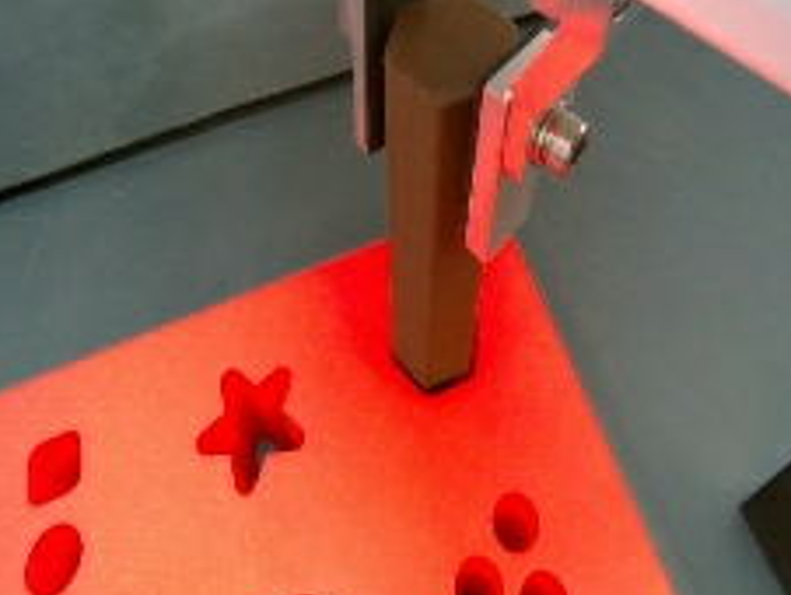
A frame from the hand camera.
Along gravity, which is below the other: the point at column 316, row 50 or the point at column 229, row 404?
The point at column 316, row 50.
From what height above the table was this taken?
Approximately 22.9 centimeters.
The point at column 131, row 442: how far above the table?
Approximately 4.9 centimeters.
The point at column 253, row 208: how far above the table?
Approximately 0.0 centimeters.
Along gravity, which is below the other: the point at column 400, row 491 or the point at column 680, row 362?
The point at column 680, row 362.
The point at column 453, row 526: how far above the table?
Approximately 4.9 centimeters.
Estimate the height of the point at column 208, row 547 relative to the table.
Approximately 4.9 centimeters.
